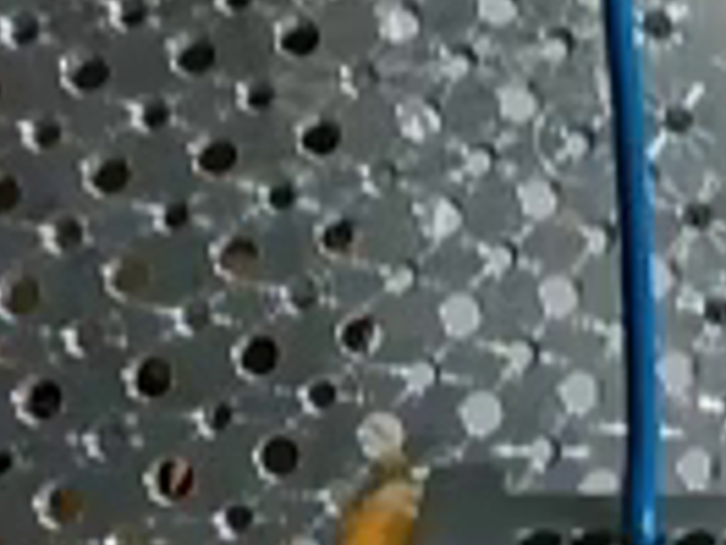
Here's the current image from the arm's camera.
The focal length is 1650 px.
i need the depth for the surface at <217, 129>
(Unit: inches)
~13 inches
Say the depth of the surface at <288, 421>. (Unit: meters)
~0.32 meters
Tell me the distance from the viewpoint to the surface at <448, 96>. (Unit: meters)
~0.33 meters
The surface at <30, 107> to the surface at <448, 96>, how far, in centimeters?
~8 centimeters
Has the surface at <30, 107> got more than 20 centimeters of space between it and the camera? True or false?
true
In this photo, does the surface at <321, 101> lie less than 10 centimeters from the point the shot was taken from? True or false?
false
